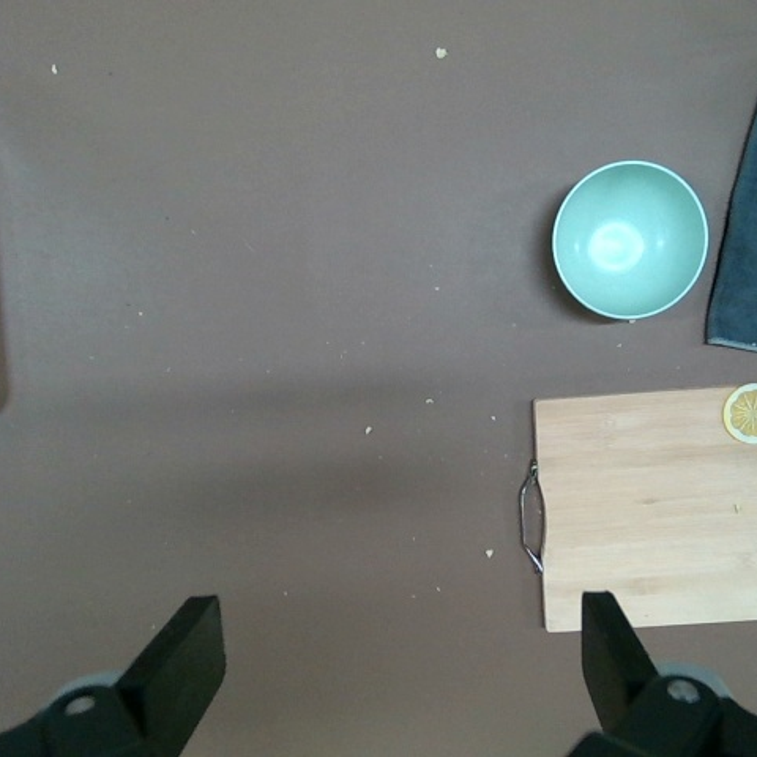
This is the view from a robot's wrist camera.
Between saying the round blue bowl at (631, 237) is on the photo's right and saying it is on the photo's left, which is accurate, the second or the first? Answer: the first
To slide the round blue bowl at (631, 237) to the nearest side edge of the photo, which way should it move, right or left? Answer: right
